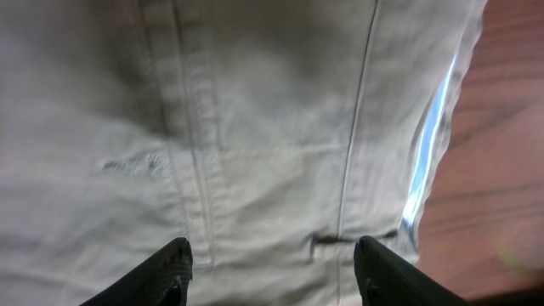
- For this image, determine the depth of the khaki cloth at column 254, row 127.
- Roughly 143mm from the viewpoint.
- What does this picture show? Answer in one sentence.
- A greyish-khaki piece of fabric with stitched seams lies on a reddish-brown wooden surface, with two dark gripper fingertips at the bottom edge.
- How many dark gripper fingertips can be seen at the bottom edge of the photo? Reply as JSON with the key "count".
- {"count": 2}
- distance camera point column 152, row 155
- I'd estimate 145mm.
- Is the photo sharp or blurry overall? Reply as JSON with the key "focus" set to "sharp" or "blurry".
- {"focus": "blurry"}
- what is distance of point column 52, row 28 to the camera
- I'd estimate 113mm.
